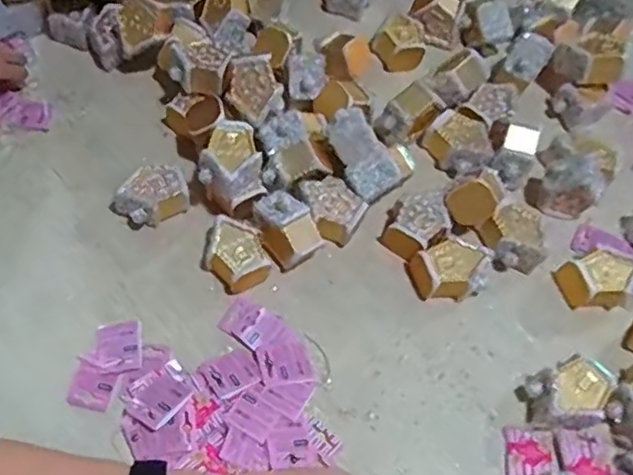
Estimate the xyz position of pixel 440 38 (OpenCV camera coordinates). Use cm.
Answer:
(17.4, -28.8, 94.3)

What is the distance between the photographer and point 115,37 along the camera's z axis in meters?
0.821

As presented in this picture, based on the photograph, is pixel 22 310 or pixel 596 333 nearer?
pixel 22 310

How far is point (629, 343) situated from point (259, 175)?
46.4 cm

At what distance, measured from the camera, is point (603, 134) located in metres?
0.906

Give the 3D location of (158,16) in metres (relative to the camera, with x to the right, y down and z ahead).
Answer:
(-0.203, -0.280, 0.778)

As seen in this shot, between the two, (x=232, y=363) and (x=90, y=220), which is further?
(x=90, y=220)

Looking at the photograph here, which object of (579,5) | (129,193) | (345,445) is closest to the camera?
(345,445)

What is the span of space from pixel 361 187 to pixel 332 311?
6.00 inches

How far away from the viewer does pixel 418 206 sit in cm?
75.6

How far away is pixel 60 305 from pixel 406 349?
393 millimetres

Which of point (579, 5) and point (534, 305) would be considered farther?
point (579, 5)

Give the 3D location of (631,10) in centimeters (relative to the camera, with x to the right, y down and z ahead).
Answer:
(48.4, -35.3, 105.8)

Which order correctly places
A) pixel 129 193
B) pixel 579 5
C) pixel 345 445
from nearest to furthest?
1. pixel 345 445
2. pixel 129 193
3. pixel 579 5

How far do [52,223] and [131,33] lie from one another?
0.277m

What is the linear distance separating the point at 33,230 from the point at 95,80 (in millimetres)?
251

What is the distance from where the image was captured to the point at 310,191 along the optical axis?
0.744 meters

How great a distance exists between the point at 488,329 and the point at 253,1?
1.831 feet

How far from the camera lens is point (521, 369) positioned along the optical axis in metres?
0.716

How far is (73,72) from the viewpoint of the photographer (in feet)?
2.746

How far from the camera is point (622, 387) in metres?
0.686

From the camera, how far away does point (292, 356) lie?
2.216 feet

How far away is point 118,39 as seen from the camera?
32.31 inches
